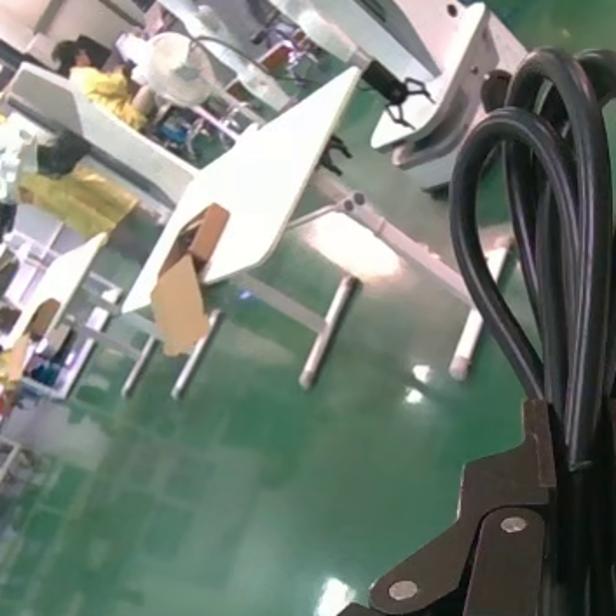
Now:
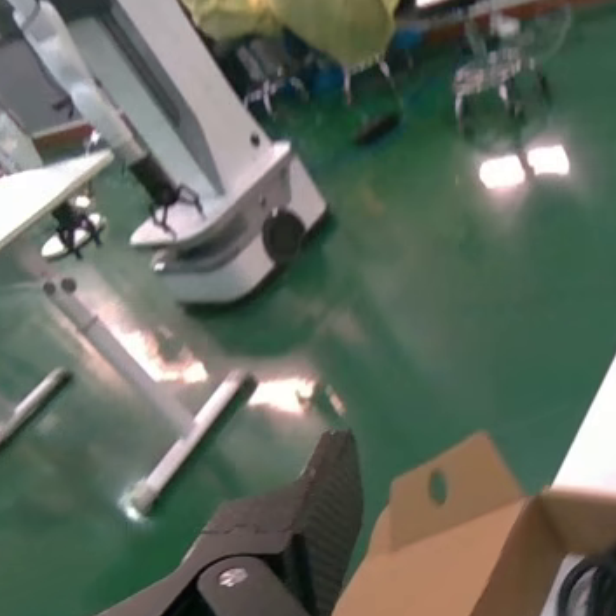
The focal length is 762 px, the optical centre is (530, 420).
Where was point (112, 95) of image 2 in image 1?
[327, 11]
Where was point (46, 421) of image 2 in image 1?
[353, 322]
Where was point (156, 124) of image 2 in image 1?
[367, 26]
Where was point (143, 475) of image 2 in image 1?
[452, 348]
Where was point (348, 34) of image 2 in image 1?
out of view
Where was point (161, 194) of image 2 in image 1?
[392, 93]
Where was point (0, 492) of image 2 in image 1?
[340, 389]
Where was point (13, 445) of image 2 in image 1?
[335, 349]
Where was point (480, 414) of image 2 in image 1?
out of view
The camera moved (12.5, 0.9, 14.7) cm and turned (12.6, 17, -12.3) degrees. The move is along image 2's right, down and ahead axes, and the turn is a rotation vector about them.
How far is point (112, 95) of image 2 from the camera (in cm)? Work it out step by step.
Match in image 1: (327, 11)
Lens distortion: small
Without the rotation = (327, 11) rotated by (-12.6, -17, 12.3) degrees = (173, 118)
Shift in x = 173 - 112 = 61 px
Pixels from centre = 173 - 530 = -357 px
Depth = (focal length * move right - pixels from centre * move ahead) / shift = (762 * 12.5 - (-357) * 14.7) / 61 = (9525 - (-5247.9)) / 61 = 14772.9 / 61 = 242.2 cm
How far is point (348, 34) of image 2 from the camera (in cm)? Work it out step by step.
Match in image 1: out of view, so can't triangulate
Depth: about 336.1 cm
